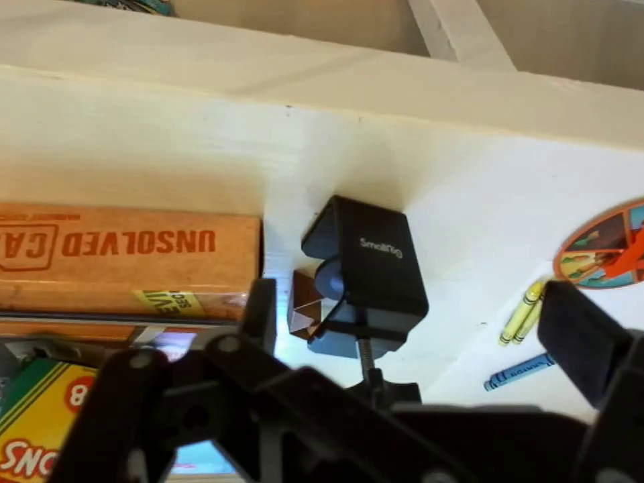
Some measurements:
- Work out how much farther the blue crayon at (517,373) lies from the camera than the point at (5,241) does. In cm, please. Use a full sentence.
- From the viewpoint, the blue crayon at (517,373) is farther than the point at (5,241) by approximately 22.8 centimeters.
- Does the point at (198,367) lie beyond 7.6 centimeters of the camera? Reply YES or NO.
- YES
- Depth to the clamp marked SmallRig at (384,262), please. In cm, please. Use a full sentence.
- The scene depth at the clamp marked SmallRig at (384,262) is 25.0 centimeters.
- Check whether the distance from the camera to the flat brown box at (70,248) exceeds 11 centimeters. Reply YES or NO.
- YES
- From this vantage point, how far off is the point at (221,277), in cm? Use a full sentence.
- The scene depth at the point at (221,277) is 24.9 centimeters.
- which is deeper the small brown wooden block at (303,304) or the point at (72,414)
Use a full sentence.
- Between the small brown wooden block at (303,304) and the point at (72,414), the object deeper in the scene is the small brown wooden block at (303,304).
